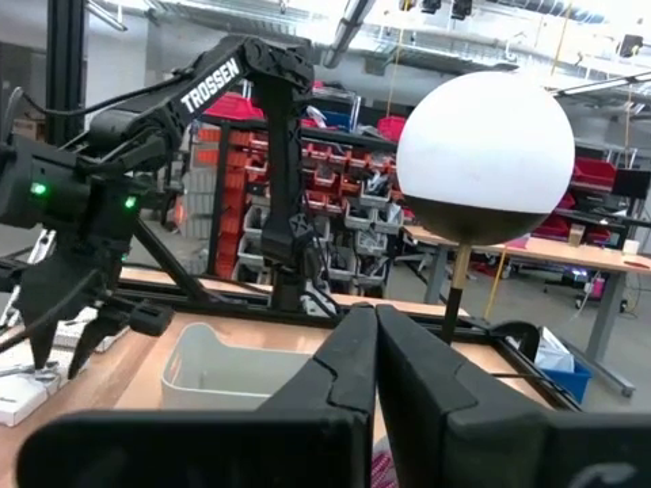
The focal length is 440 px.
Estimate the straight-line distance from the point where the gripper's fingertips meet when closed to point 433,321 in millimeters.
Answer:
712

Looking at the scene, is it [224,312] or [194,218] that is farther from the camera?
[194,218]

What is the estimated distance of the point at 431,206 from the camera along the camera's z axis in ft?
1.59

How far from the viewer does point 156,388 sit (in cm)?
48.7

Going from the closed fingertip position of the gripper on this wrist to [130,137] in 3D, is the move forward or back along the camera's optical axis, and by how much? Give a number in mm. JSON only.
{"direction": "forward", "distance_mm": 312}

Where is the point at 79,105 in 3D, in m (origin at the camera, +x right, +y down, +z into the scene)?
(-0.351, -0.198, 0.625)

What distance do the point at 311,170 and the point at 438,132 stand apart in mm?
1828

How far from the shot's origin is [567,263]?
2370 millimetres

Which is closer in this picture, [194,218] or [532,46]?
[194,218]

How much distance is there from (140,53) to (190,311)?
16.024ft

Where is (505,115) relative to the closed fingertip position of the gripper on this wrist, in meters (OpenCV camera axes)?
(0.171, -0.150, 0.334)

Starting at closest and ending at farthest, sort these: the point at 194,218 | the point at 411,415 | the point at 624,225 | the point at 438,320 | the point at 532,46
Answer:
the point at 411,415, the point at 438,320, the point at 194,218, the point at 624,225, the point at 532,46

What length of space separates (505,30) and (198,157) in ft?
11.28

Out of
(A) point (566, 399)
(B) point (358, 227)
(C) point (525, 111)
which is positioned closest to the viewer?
(C) point (525, 111)

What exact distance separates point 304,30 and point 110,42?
206.2 centimetres

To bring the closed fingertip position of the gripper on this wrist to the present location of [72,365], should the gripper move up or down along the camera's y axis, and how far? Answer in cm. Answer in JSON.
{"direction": "down", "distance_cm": 11.1}

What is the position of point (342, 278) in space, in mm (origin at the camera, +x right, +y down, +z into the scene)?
(87, 178, 2256)

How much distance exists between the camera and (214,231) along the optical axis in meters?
2.48

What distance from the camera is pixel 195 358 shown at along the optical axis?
45.4 cm

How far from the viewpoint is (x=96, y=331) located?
449mm

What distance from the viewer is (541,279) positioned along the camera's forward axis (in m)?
4.33

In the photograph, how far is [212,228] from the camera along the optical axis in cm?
251.6

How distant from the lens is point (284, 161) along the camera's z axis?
2.167ft

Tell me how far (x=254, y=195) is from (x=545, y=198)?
204.1cm

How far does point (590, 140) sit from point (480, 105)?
5489 mm

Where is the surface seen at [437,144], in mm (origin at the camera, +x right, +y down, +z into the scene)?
(118, -105, 459)
